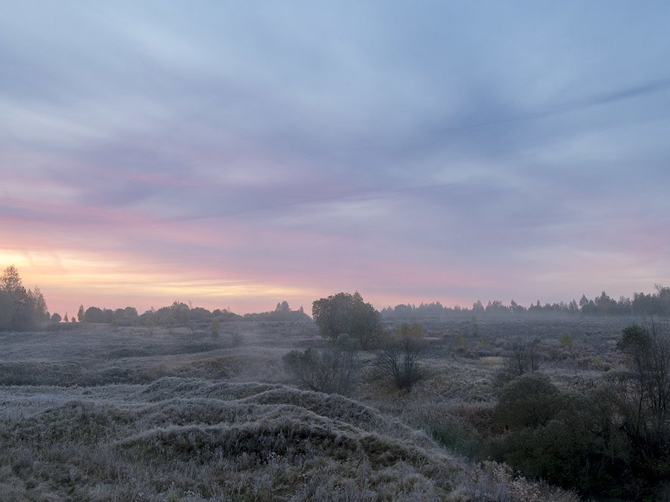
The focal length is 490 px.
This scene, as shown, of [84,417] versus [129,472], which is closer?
[129,472]

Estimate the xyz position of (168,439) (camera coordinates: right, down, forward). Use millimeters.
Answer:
(-4196, 4792, 12438)

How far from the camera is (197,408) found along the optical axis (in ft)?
52.9

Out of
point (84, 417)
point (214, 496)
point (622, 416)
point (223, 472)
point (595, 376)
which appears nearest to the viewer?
point (214, 496)

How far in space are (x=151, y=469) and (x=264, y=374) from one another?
34.1m

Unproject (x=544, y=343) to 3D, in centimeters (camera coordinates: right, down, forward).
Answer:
(2453, 1091, 5643)

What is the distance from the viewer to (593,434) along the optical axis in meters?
19.8

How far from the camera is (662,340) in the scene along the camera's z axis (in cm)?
2294

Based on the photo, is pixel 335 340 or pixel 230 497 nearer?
pixel 230 497

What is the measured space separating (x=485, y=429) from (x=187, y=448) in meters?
18.8

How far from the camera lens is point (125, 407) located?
17.4 metres

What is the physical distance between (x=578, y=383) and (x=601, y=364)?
563 inches

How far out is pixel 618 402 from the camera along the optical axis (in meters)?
21.4

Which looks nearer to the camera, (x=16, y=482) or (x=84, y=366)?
(x=16, y=482)

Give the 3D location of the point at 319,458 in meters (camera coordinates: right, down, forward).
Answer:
(-0.35, 4.92, 11.53)

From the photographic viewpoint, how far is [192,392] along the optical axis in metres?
23.1

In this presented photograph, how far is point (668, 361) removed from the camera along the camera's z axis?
22238 millimetres

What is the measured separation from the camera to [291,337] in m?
79.0

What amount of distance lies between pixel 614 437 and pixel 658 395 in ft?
13.1

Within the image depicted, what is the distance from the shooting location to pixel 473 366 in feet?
144

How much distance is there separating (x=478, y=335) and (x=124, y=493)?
75.2 metres

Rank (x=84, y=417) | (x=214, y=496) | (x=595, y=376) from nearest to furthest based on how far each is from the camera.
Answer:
1. (x=214, y=496)
2. (x=84, y=417)
3. (x=595, y=376)

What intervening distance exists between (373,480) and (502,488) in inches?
103
